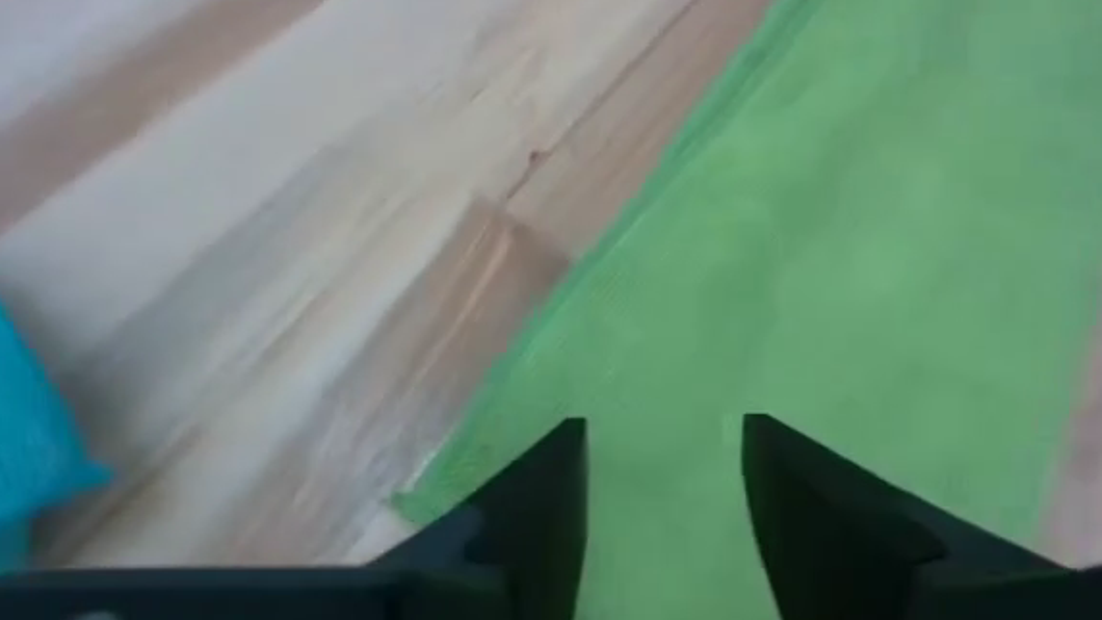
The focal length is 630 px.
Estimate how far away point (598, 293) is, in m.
0.19
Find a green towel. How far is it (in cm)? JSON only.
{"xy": [840, 280], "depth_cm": 20.2}
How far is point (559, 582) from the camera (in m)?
0.08
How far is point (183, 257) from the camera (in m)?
0.17
